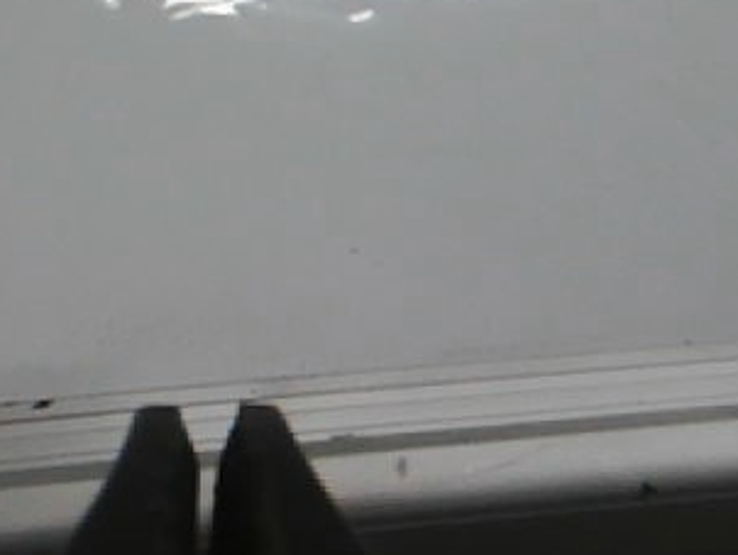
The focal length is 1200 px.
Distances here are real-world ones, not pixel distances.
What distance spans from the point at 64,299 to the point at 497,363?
0.06 m

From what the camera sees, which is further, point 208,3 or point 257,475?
point 208,3

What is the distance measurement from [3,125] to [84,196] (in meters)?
0.02

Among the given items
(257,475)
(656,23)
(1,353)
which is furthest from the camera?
(656,23)

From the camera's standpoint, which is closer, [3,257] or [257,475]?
[257,475]

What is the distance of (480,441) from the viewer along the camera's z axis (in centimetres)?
17.2

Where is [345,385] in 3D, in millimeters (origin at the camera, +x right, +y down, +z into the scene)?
(-3, 15, 175)

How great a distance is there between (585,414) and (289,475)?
0.285 ft

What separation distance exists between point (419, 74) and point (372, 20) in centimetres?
1.1

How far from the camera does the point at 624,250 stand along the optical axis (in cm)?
18.8

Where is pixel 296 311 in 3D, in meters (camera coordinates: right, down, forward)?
(-0.011, 0.005, 0.177)

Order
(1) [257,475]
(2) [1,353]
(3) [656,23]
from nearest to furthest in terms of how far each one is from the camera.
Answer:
1. (1) [257,475]
2. (2) [1,353]
3. (3) [656,23]

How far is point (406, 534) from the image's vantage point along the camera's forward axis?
0.16m

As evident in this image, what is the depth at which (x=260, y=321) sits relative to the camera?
0.18 meters

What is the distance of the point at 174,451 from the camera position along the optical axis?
0.10 metres

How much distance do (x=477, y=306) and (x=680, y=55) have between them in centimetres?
5.3

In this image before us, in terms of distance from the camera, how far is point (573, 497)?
0.17 meters

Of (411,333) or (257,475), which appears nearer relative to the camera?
(257,475)

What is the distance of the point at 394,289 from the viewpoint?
18.1cm

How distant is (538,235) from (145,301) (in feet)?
0.20

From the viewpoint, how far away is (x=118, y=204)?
0.573 feet

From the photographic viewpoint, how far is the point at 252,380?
173 mm

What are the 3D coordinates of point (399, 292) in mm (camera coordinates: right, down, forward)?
(4, 2, 181)
